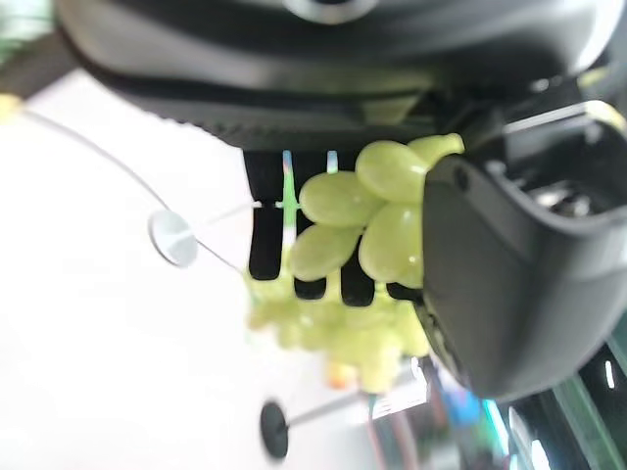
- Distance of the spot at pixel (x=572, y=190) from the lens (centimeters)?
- 4.9 cm
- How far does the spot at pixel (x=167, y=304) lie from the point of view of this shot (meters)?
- 0.602 m
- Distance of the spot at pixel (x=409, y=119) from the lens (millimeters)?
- 61 mm
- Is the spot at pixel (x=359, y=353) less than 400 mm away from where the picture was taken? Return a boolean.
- True
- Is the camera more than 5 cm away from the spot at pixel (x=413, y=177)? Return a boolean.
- True
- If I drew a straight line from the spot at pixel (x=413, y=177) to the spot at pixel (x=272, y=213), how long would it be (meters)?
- 0.073 m
